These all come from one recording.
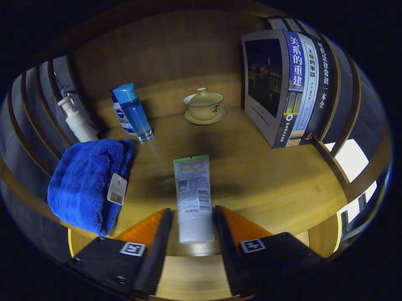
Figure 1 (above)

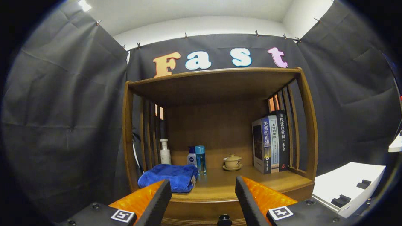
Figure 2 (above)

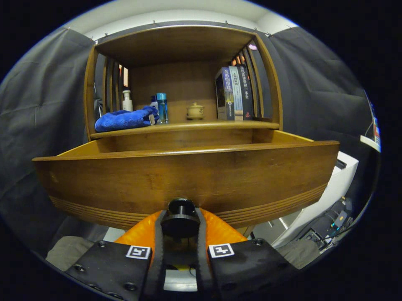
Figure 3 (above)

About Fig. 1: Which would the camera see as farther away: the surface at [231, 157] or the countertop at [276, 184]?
It would be the surface at [231, 157].
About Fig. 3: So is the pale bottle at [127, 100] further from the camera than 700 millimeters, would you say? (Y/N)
N
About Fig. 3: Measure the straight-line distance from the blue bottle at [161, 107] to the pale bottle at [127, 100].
165 millimeters or so.
